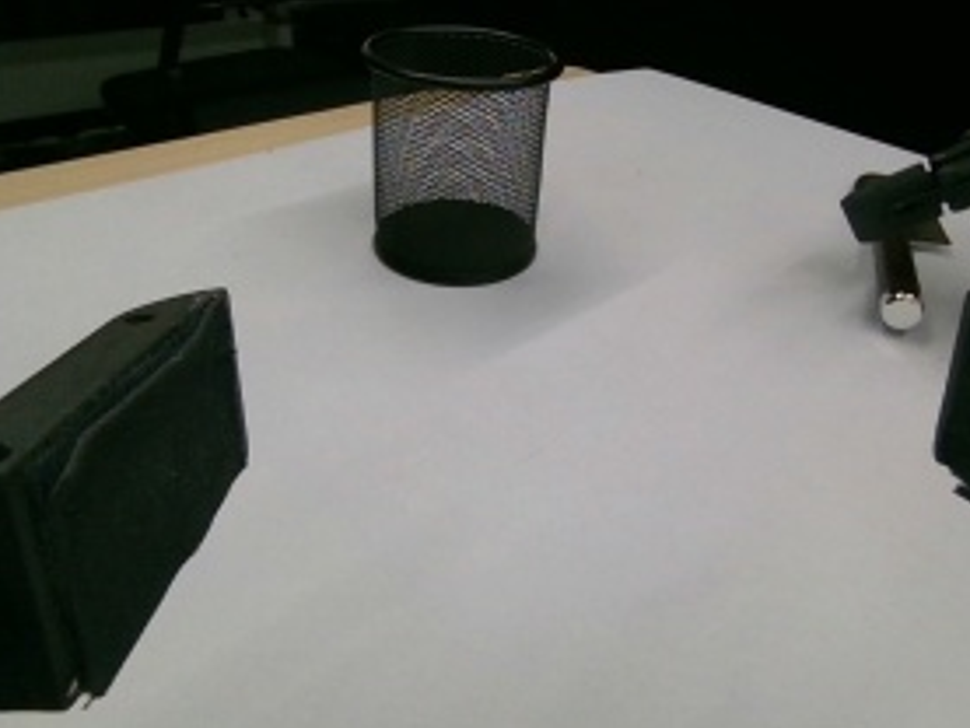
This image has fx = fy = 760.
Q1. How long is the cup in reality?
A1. It's 0.129 m long.

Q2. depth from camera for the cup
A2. It's roughly 0.342 m from the lens.

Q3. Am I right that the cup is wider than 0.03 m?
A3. Yes

